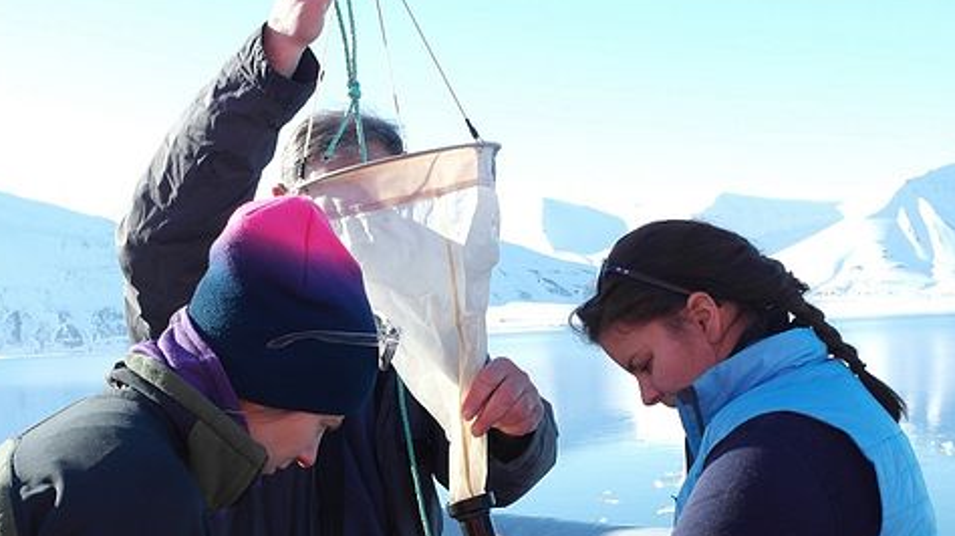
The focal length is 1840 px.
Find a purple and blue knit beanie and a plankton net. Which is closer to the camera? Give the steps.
Purple and blue knit beanie: at (287, 311), depth ≈ 193.4 cm
Plankton net: at (426, 275), depth ≈ 232.0 cm
Comparison: 193.4 < 232.0
Answer: purple and blue knit beanie
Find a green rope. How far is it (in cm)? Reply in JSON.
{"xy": [428, 530], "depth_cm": 249.5}
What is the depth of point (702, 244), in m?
2.205
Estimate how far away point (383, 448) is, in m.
2.545
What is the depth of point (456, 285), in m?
2.333
